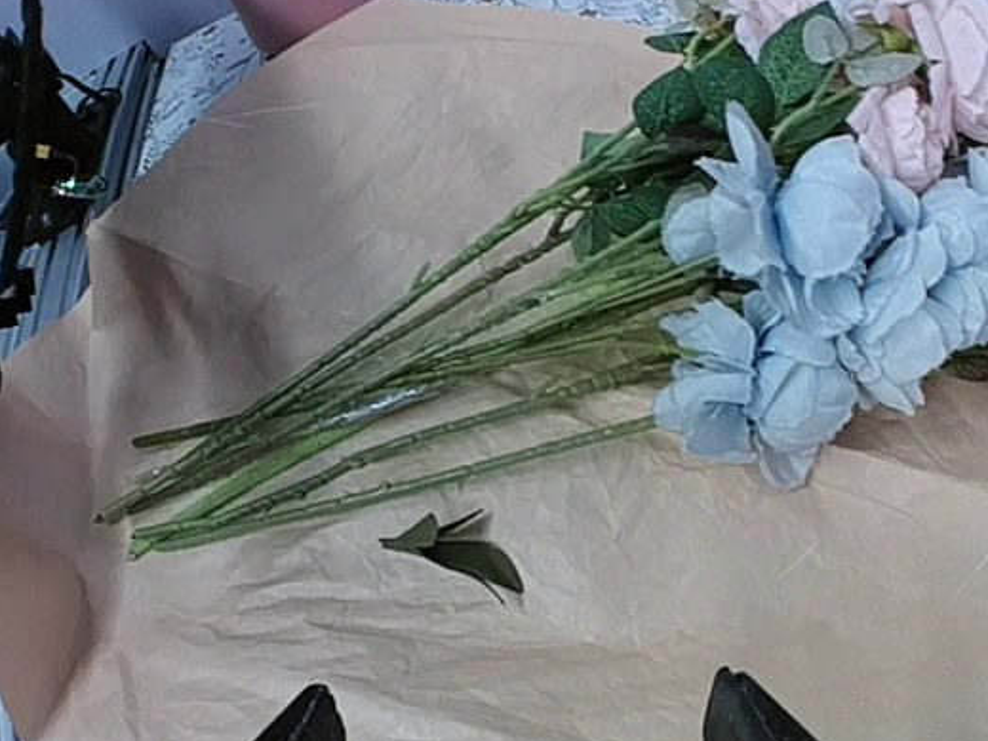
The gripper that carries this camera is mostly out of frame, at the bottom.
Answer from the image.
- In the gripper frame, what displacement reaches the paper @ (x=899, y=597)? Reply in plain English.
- It's 13.7 cm right, 6.7 cm down and 8.4 cm forward.
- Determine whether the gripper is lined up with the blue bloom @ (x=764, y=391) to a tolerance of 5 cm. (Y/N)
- N.
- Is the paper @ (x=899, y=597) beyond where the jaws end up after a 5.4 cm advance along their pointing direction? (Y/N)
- Y.
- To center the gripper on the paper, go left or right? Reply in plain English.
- Looks like right.
